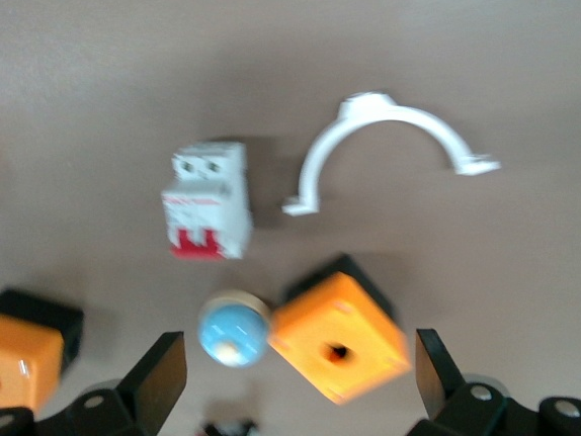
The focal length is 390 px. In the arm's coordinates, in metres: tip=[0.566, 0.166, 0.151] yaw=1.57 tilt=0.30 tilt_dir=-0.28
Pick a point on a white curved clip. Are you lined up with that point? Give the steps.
White curved clip: pixel (362, 109)
Going straight down, the gripper lands at: (327, 193)
Error right in the picture ≈ 0.026 m
Error up in the picture ≈ 0.068 m
Picture right, in the arm's axes = (cos(yaw), sin(yaw)) = (cos(1.57), sin(1.57)) = (0.001, 1.000)
Picture up, in the arm's axes = (-sin(yaw), cos(yaw)) = (-1.000, 0.001)
Move = error right × picture right + error up × picture up = 0.026 × (0.001, 1.000) + 0.068 × (-1.000, 0.001) = (-0.068, 0.026) m
New position = tip + move = (0.566, 0.166) + (-0.068, 0.026) = (0.498, 0.192) m
Length of the move = √((-0.068)² + 0.026²) = 0.073 m
Lined up (within 0.02 m)? 0.073 ≥ 0.02, so no
